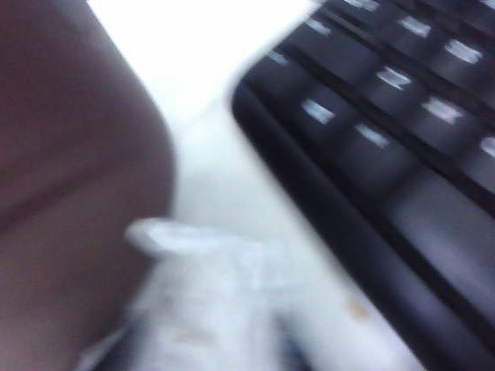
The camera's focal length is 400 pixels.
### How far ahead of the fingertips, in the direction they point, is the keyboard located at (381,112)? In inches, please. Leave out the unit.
2.0

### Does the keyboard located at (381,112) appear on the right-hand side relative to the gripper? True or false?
True

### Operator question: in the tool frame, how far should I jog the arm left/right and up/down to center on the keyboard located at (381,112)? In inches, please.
1.9 to the right and 1.2 up

